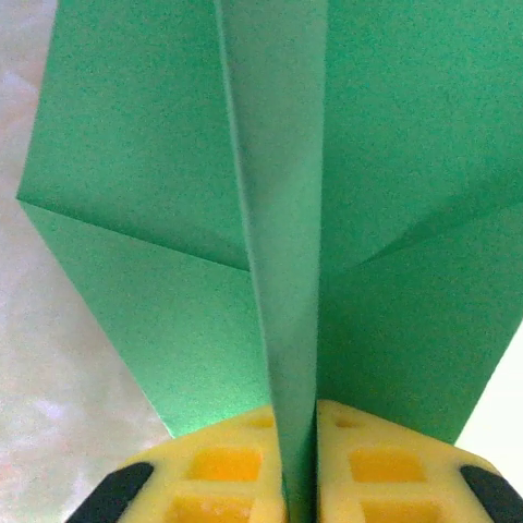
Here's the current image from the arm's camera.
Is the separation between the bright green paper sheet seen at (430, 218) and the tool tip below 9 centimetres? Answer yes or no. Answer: Yes
